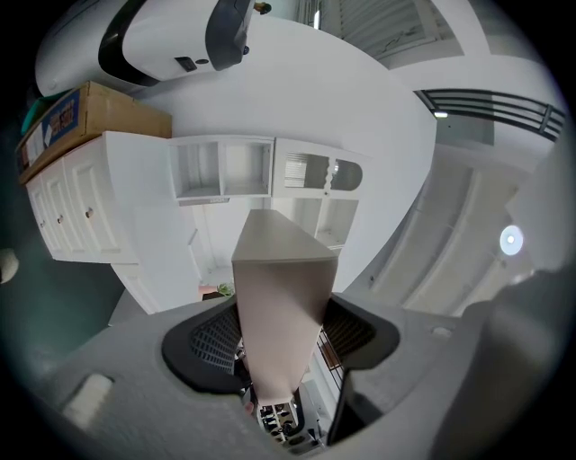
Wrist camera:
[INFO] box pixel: (283, 296)
